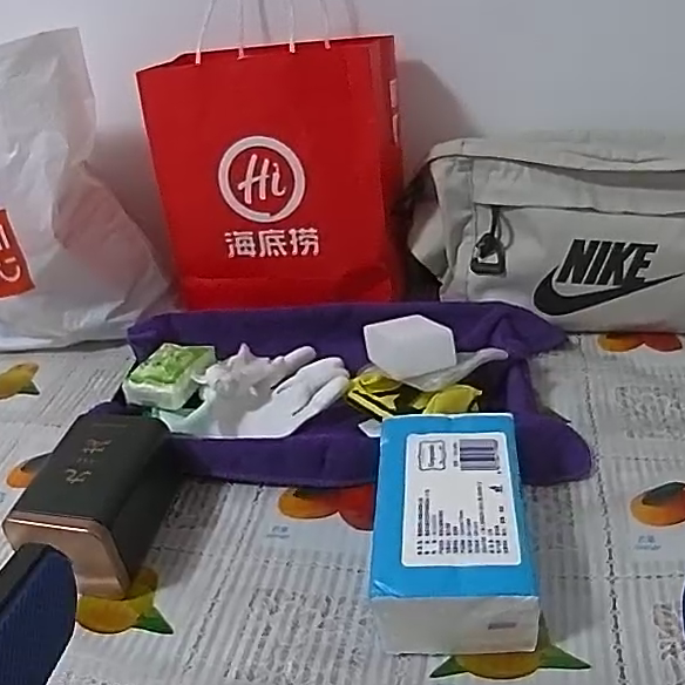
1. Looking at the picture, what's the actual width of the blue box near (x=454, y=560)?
Around 0.087m across.
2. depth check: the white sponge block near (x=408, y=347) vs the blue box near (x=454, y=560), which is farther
It's the white sponge block.
